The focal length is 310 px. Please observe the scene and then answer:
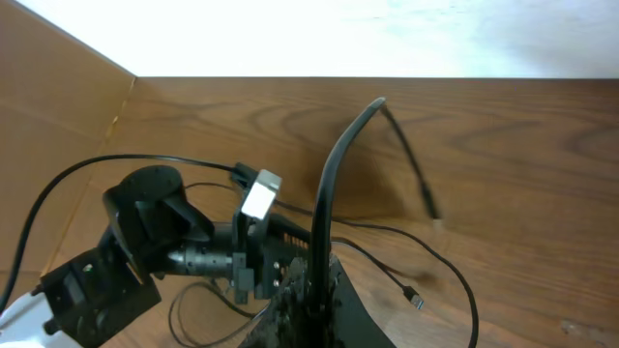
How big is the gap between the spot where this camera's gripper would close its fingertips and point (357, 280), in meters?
0.393

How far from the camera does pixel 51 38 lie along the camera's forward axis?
767mm

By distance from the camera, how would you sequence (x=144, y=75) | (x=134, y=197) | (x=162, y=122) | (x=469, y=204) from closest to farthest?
(x=134, y=197), (x=469, y=204), (x=162, y=122), (x=144, y=75)

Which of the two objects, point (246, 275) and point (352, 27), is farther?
point (352, 27)

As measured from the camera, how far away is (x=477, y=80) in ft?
1.541

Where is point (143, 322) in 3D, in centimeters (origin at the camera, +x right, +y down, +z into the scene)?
(-32.9, 30.3, 62.9)

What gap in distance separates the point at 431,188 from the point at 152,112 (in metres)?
0.744

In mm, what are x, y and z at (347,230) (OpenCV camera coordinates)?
(64, 91, 491)

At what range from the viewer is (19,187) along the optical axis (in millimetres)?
772

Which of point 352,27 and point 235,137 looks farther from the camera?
point 235,137

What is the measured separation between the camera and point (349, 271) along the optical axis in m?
0.470

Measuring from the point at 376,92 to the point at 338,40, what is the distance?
0.114m

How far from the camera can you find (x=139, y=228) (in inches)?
11.27

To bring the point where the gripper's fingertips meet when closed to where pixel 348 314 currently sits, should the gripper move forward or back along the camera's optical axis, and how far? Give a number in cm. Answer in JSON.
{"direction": "back", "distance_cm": 2.9}

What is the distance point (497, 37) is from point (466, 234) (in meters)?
0.252

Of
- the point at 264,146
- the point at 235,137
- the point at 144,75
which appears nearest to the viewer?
the point at 264,146

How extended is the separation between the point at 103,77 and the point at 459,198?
956 mm

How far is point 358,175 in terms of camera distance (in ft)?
1.677

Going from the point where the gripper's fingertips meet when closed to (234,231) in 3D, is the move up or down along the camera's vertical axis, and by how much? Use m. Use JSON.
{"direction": "down", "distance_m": 0.024}

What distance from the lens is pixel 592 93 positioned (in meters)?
0.397

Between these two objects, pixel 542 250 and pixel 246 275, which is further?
pixel 542 250

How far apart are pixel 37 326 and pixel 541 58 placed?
0.603 m

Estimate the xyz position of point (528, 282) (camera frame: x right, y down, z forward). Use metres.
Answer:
(0.262, 0.130, 0.367)

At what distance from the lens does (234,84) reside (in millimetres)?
727

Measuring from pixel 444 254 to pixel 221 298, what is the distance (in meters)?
0.384

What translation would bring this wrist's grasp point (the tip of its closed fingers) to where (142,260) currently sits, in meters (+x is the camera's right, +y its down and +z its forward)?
(-0.155, 0.049, 0.201)

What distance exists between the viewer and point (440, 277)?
0.411 m
